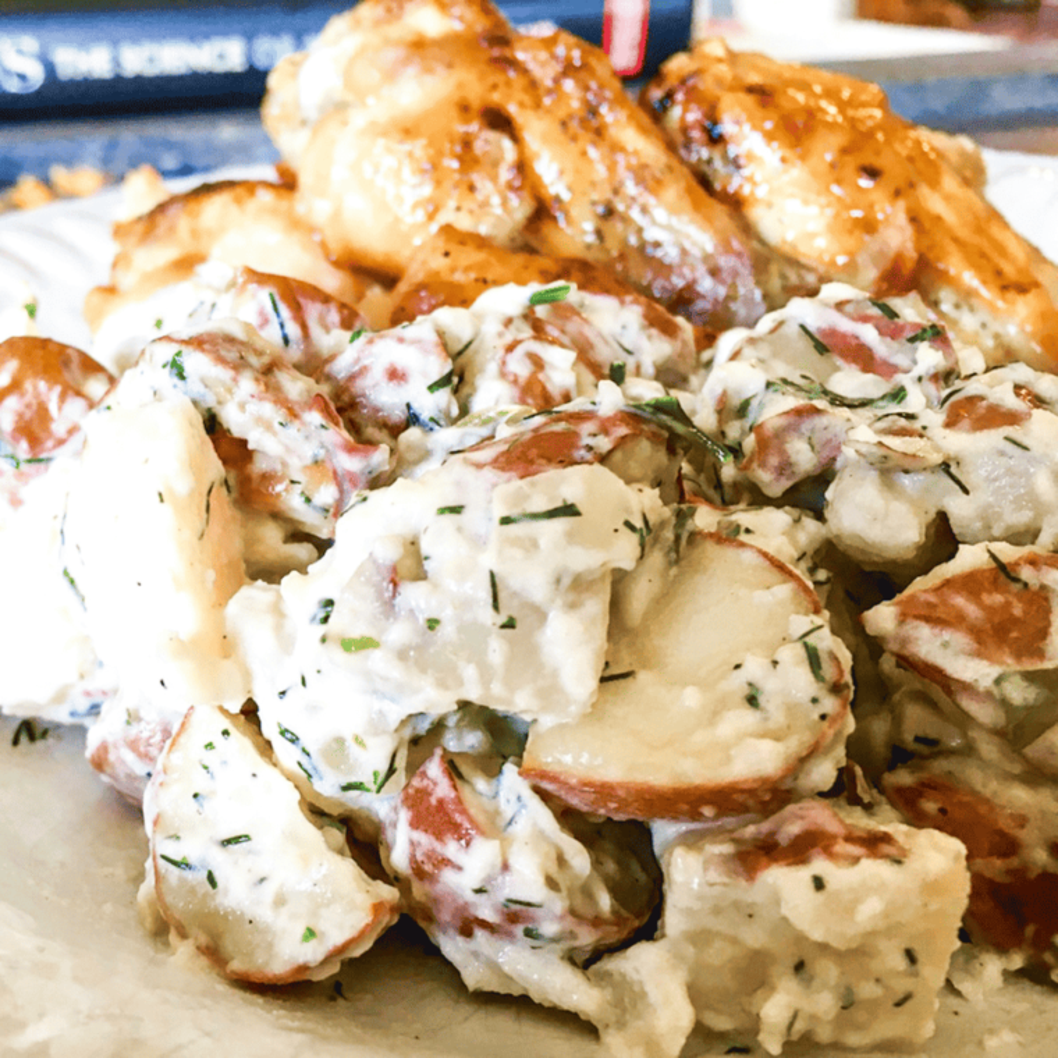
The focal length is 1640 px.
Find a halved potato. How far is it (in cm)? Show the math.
Position in the image: (703, 692)
Edge pixels: (575, 806), (815, 595)
Size in the image = √((815 − 575)² + (806 − 595)²) = 320 px
Actual size ≈ 3.7 cm
Depth = focal length × actual size ÷ size in the image = 1640 × 3.7 ÷ 320 = 19.0 cm
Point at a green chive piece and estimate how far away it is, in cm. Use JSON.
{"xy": [543, 514], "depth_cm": 18.9}
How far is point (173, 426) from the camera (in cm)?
21.1
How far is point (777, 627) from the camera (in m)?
0.196
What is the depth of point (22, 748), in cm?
23.8
